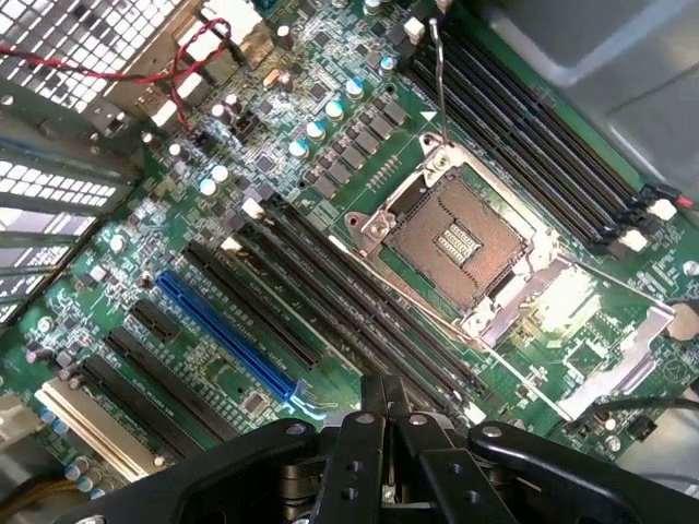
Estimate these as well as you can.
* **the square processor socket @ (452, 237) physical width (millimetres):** 58
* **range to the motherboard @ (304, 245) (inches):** 9
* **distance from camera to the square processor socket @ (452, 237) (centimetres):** 22
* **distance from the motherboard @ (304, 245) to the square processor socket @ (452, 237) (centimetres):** 8
